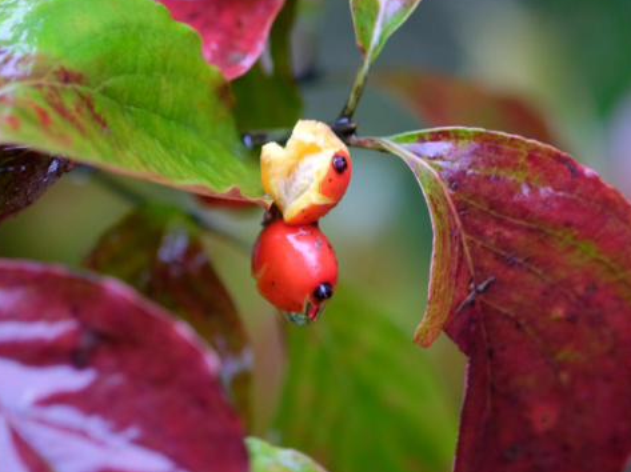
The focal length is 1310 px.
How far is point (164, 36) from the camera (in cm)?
14.4
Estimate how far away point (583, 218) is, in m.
0.155
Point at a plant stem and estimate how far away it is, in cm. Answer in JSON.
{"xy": [355, 94], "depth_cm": 15.5}
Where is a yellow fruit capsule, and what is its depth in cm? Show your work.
Pixel: (306, 172)
Edges: (290, 224), (320, 122)
Span in the image = sqrt((320 - 290)^2 + (224 - 122)^2) = 106 px
Actual span: about 1.2 cm
Distance from the camera = focal length * actual span / span in the image = 1310 * 1.2 / 106 = 14.8 cm
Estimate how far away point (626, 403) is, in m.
0.162
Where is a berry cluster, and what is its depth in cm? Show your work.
Pixel: (302, 208)
Edges: (291, 320), (310, 123)
Span in the image = sqrt((310 - 291)^2 + (320 - 123)^2) = 198 px
Actual span: about 2.2 cm
Distance from the camera = focal length * actual span / span in the image = 1310 * 2.2 / 198 = 14.6 cm
